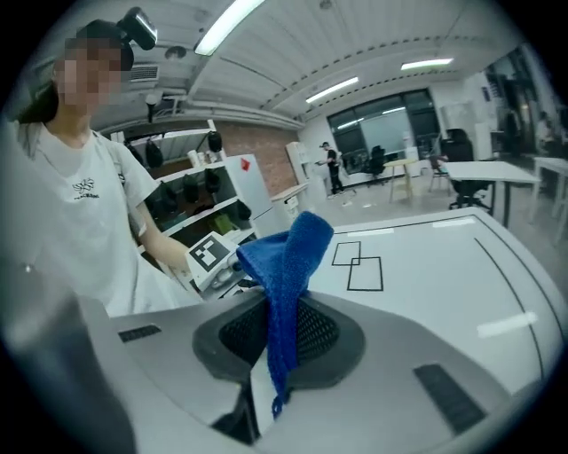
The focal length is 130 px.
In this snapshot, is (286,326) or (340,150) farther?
(340,150)

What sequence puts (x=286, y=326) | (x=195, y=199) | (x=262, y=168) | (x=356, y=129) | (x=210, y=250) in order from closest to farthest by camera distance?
1. (x=286, y=326)
2. (x=210, y=250)
3. (x=195, y=199)
4. (x=262, y=168)
5. (x=356, y=129)

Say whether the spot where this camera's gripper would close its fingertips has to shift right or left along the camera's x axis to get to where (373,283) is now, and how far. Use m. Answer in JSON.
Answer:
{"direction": "right", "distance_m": 0.173}

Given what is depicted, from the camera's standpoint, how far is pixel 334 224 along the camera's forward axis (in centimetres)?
224.7

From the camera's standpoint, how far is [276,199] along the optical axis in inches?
91.18

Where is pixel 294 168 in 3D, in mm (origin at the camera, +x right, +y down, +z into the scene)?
(262, -1600, 3703)

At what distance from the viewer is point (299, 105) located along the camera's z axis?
2982mm

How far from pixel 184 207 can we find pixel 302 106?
157.93 inches

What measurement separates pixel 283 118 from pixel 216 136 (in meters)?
2.60

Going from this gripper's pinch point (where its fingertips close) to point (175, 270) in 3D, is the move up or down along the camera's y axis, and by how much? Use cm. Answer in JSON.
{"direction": "down", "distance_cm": 32.4}

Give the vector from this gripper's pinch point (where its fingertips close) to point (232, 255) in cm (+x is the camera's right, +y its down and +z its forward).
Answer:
(-7.9, -0.1, 9.8)

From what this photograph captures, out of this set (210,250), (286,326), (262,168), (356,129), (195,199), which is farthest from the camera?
(356,129)

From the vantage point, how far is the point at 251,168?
5.595 feet

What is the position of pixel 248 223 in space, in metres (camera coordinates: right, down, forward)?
(-0.458, -0.001, 1.612)

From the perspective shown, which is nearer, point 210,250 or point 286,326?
point 286,326

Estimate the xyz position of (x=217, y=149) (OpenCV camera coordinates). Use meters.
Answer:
(-0.731, -0.812, 1.253)

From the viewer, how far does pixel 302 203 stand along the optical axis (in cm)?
300.6

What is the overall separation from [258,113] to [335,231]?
3092 millimetres

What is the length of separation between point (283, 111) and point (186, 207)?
11.726ft

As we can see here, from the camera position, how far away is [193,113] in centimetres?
137.4

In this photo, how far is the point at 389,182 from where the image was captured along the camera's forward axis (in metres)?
3.15

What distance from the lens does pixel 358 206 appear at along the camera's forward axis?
255.9cm

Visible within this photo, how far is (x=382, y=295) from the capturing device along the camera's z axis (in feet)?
0.60

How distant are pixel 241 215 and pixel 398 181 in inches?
157.26

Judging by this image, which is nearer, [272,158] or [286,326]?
[286,326]

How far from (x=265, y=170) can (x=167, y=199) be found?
228.4cm

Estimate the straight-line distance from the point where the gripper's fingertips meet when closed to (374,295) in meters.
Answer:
0.20
